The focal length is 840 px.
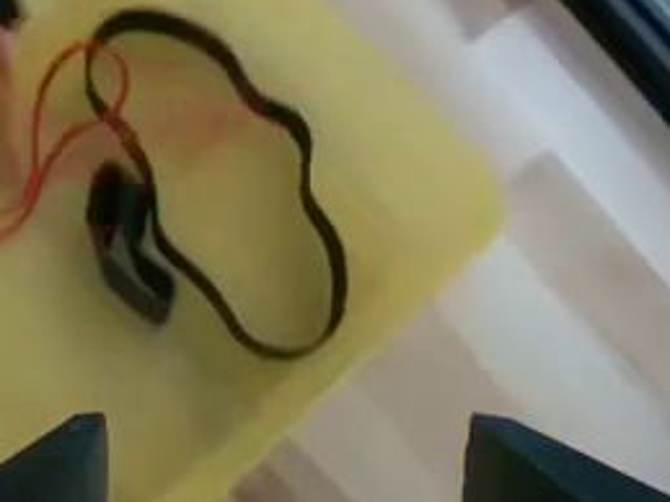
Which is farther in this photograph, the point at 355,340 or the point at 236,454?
the point at 355,340

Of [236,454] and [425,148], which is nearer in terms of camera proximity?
[236,454]

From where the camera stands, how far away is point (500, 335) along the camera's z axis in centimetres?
33.8

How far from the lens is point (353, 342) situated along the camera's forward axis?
0.317m

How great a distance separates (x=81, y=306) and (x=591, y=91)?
235mm

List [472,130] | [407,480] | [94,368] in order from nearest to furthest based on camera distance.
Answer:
[94,368] < [407,480] < [472,130]

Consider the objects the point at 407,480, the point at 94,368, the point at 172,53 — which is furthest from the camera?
the point at 172,53

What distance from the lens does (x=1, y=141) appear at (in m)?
0.304

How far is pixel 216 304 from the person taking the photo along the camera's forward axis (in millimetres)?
304

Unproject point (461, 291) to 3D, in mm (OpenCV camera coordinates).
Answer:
(48, 16, 339)

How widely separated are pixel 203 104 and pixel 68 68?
53mm

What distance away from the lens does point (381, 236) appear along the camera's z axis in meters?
0.334

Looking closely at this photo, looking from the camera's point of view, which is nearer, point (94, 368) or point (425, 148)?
point (94, 368)

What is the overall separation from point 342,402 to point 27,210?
0.136 m

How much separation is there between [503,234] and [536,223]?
0.016m

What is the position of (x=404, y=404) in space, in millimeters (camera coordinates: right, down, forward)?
(25, 58, 319)

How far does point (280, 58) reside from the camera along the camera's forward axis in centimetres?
34.7

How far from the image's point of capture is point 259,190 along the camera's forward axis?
0.326m

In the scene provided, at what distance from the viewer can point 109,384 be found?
28.9 centimetres

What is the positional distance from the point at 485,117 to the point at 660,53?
8.2 cm

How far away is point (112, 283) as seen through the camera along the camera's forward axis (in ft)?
0.963

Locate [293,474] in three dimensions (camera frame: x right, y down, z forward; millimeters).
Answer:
(-15, 80, 299)

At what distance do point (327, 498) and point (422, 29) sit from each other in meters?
0.198
